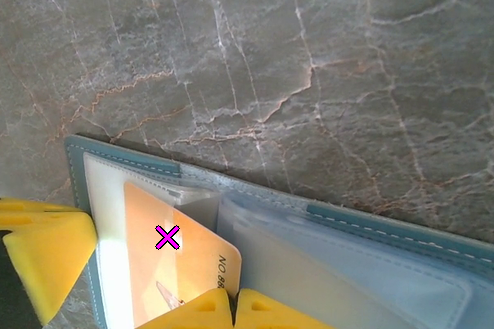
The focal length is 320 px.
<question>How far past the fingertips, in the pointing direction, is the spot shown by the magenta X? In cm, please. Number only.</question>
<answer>1.9</answer>
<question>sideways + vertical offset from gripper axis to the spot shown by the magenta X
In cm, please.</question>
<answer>left by 2.3 and up by 1.1</answer>
